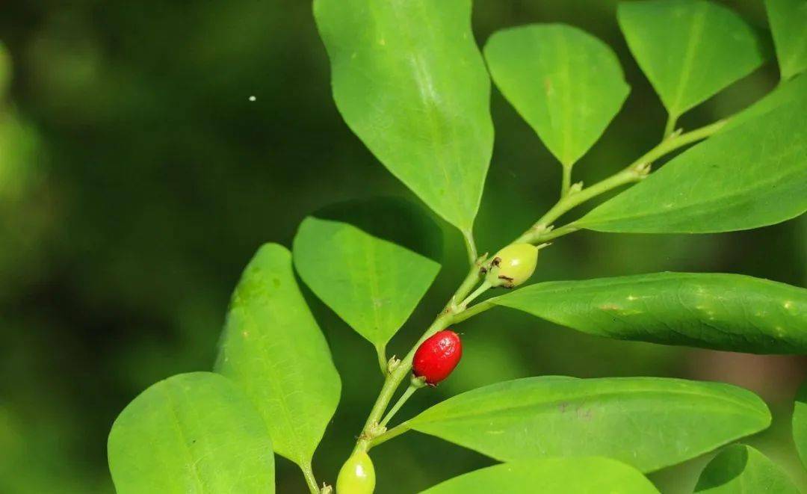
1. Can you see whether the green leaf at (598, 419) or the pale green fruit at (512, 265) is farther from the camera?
the pale green fruit
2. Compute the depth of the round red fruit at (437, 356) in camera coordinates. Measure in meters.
0.213 m
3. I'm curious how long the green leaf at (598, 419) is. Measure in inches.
1.9 in
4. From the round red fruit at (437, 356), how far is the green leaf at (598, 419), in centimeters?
3.2 cm
